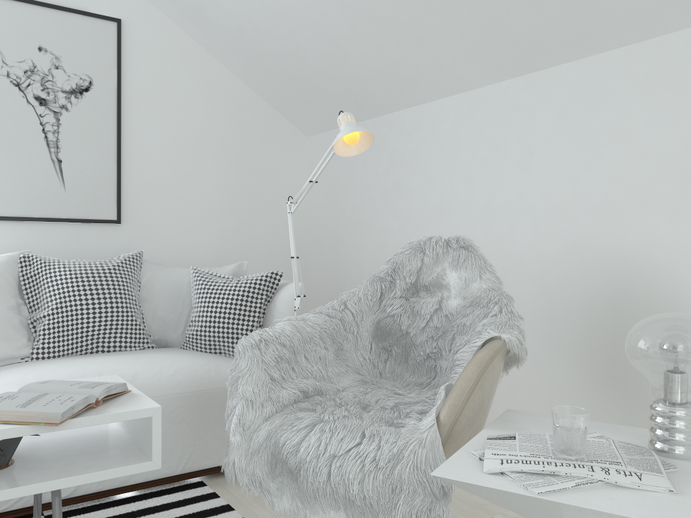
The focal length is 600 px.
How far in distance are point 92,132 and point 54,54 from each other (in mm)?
402

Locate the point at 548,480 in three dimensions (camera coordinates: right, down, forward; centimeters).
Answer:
(35, 38, 103)

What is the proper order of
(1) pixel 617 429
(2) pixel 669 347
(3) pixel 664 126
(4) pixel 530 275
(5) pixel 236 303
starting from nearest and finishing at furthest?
(2) pixel 669 347 < (1) pixel 617 429 < (3) pixel 664 126 < (4) pixel 530 275 < (5) pixel 236 303

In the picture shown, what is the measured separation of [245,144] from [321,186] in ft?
1.70

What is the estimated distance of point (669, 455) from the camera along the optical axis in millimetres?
1157

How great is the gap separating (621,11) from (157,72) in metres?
2.34

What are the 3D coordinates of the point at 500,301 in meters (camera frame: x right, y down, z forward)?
(0.47, 0.13, 1.81)

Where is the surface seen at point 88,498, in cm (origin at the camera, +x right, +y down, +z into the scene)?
(-90, 84, 211)

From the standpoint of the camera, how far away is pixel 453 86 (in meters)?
2.68

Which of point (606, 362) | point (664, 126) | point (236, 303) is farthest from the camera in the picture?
point (236, 303)

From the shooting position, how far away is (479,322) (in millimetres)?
1797

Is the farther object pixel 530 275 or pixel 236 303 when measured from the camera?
pixel 236 303

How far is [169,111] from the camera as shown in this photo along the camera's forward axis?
10.8ft

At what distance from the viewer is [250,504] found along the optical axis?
214 centimetres

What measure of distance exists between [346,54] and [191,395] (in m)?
1.70

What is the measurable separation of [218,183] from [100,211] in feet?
2.24

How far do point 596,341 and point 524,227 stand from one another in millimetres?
529

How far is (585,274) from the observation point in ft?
7.18

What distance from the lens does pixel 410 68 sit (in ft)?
8.88

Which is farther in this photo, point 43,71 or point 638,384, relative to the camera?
point 43,71

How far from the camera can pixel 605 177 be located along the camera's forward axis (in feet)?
6.96

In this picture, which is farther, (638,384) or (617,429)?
(638,384)

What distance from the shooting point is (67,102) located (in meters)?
3.00
